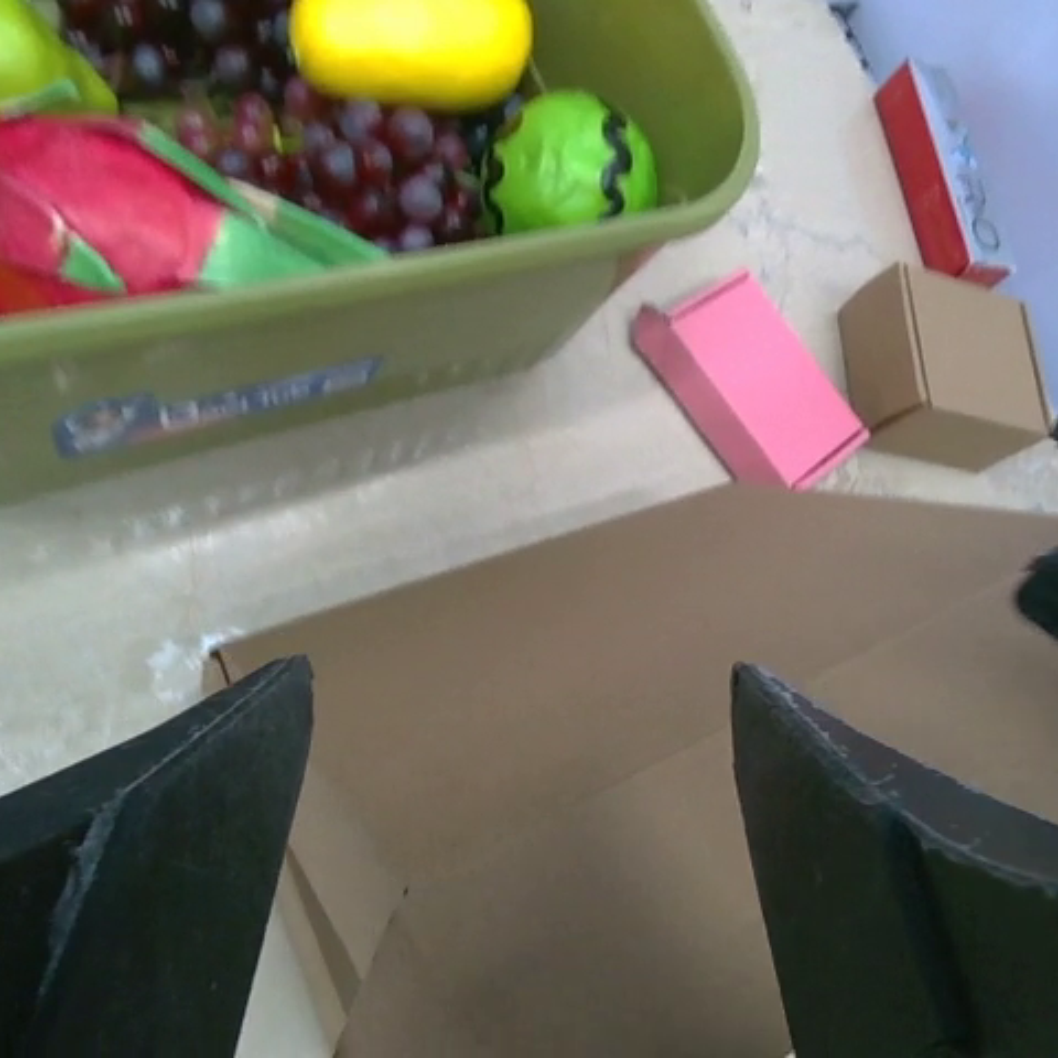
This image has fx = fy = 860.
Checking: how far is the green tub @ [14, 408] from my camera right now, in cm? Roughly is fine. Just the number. 25
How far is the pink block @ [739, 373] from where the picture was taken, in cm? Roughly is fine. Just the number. 50
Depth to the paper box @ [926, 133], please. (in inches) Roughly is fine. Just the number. 25
